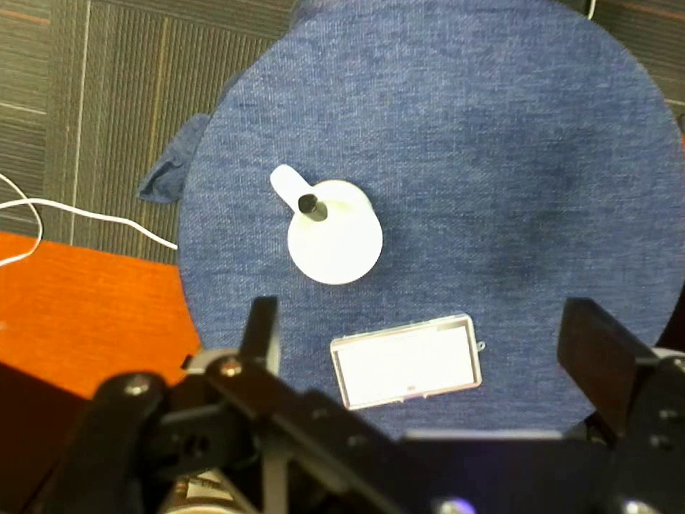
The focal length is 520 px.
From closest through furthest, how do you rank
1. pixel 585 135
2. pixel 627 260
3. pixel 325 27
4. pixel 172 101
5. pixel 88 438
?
pixel 88 438 < pixel 325 27 < pixel 585 135 < pixel 627 260 < pixel 172 101

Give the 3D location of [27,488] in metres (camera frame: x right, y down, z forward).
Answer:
(-0.711, 0.523, 1.150)

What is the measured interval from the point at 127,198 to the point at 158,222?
3.74 inches

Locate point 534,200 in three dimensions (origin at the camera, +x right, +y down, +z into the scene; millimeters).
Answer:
(217, -64, 607)

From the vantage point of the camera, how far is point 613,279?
64.0 cm

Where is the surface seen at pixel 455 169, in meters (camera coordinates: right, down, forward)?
(0.126, -0.098, 0.595)

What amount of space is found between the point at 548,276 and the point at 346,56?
0.34 m

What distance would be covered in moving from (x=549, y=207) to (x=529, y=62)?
16.1 cm

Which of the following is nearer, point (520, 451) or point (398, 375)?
point (520, 451)

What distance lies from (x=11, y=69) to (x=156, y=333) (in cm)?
72.9

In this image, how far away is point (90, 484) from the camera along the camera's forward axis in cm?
8.0

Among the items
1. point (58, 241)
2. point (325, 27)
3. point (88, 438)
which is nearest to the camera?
point (88, 438)

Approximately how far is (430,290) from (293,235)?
217mm

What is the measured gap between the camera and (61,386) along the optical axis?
1.44 m

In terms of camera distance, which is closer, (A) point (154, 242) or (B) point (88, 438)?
(B) point (88, 438)

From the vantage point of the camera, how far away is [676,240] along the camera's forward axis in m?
0.63

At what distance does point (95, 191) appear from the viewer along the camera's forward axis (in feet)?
4.17

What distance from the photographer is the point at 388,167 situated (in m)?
0.59

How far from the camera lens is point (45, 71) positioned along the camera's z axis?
1.19 metres

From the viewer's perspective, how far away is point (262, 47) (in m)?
1.20

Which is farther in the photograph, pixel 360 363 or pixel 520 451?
pixel 360 363

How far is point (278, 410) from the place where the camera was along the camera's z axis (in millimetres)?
93

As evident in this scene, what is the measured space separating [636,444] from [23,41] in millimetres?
1434
